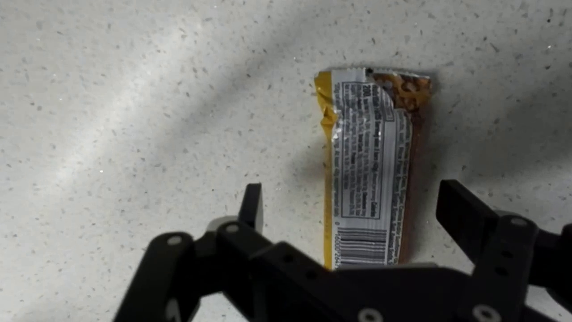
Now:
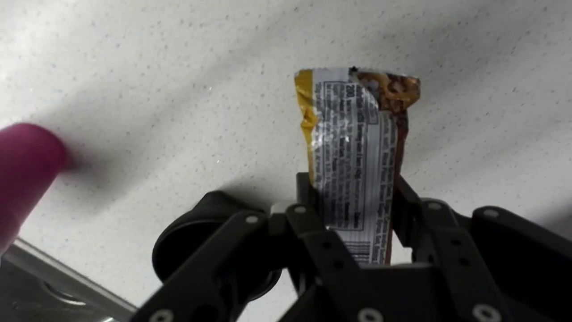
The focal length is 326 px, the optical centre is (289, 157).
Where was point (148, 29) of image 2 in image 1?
[87, 256]
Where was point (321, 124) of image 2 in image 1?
moved
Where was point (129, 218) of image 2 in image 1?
out of view
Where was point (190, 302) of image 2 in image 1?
on the gripper
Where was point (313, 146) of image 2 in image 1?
moved
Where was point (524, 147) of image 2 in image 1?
out of view
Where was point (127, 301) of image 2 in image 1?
out of view
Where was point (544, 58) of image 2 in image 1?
out of view
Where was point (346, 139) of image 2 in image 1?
moved
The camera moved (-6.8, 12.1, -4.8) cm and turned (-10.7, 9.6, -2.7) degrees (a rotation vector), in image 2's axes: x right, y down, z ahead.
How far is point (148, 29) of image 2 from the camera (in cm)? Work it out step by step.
Match in image 1: (87, 256)
Lens distortion: small
Corrected for the turn = (87, 256) rotated by (10.7, -9.6, 2.7) degrees = (8, 189)
Shift in y = 189 − 29 = 160 px
Pixels from centre = 189 − 157 = 32 px
Depth = (focal length × move down − pixels from centre × move ahead) / shift = (326 × 12.1 − 32 × (-4.8)) / 160 = (3944.6 − (-153.6)) / 160 = 4098.2 / 160 = 25.6 cm
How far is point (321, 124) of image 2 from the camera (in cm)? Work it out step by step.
Match in image 1: it moved, so can't triangulate
Estimated depth ≈ 13.7 cm
